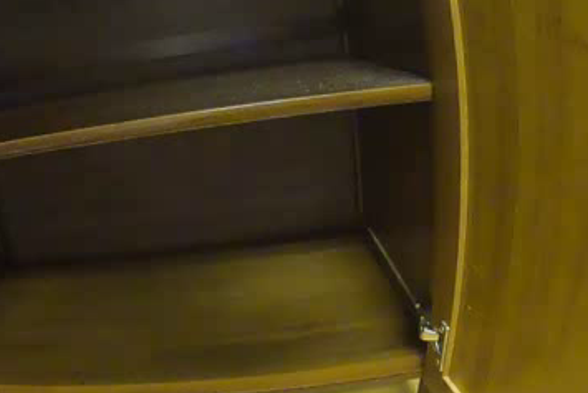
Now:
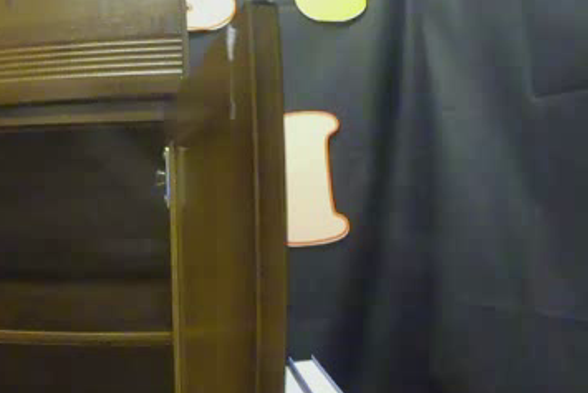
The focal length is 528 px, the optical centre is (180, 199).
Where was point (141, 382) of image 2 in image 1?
[307, 201]
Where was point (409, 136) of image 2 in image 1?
out of view
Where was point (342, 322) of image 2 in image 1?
hidden
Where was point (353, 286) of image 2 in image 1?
hidden
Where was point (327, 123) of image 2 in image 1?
out of view
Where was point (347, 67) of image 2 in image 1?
out of view
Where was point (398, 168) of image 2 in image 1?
out of view
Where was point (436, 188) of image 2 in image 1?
out of view
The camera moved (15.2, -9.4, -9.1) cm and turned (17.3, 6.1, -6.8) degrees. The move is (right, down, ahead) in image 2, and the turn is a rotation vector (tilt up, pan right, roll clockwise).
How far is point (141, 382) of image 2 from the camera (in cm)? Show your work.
Same point in image 1: (307, 201)
Lens distortion: too large to triangulate
Depth by eye ≈ 81.5 cm
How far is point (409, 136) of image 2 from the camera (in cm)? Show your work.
Same point in image 1: out of view, so can't triangulate
Depth by eye ≈ 107.8 cm
